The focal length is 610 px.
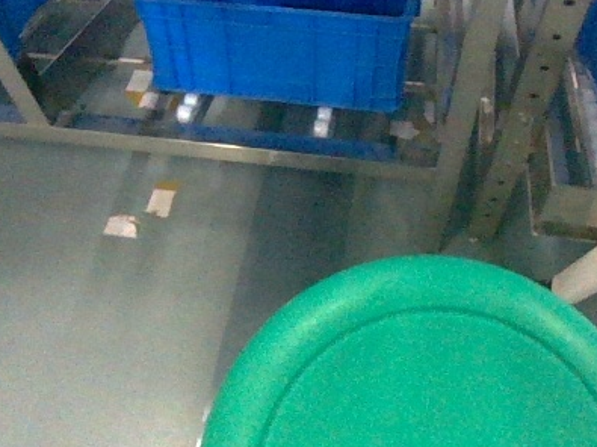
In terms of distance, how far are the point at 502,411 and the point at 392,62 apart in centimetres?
90.0

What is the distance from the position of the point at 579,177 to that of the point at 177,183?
0.784 m

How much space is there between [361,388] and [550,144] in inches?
32.14

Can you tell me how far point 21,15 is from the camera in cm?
117.9

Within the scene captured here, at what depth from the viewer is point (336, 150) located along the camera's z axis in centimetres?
94.1

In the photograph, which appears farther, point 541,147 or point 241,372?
point 541,147

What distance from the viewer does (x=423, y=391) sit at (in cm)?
6.8

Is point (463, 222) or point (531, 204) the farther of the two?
point (463, 222)

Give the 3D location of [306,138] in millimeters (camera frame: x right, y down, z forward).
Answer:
(13, -134, 953)

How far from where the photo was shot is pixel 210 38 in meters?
0.946

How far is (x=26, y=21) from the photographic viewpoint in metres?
1.195

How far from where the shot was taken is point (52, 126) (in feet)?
3.257

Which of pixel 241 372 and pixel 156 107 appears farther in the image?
pixel 156 107

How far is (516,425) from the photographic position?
0.067m

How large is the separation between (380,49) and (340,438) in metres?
0.893

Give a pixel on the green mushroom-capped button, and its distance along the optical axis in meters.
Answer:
(437, 428), 0.067 meters

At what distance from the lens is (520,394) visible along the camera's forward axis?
0.220 ft

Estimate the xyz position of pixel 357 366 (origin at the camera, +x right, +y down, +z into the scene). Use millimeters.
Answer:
(7, 16, 68)
